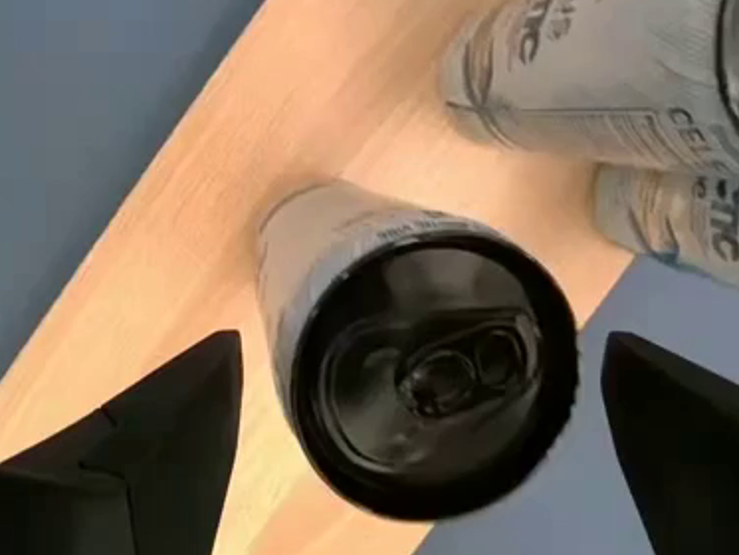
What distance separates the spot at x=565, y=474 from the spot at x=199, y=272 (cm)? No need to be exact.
24 cm
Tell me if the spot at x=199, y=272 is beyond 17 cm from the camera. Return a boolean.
true
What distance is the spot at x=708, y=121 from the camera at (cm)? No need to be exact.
13 cm
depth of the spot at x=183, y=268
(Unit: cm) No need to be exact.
25 cm
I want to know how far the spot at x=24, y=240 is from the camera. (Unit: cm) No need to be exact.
28 cm
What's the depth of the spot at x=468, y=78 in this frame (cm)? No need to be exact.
24 cm
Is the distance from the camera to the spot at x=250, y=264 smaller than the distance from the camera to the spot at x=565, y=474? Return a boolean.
true
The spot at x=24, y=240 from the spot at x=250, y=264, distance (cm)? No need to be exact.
11 cm
